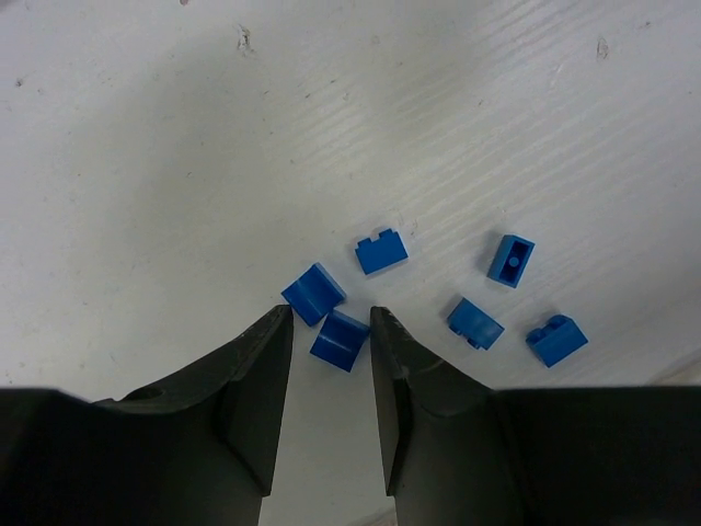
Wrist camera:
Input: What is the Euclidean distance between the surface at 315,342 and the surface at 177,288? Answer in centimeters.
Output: 5.6 cm.
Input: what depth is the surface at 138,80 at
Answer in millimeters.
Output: 154 mm.
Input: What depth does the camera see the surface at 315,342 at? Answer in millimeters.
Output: 150 mm.
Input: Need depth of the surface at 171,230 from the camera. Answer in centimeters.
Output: 15.7 cm.
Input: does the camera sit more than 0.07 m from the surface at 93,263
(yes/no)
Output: Yes.
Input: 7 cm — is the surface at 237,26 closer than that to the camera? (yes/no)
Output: No.
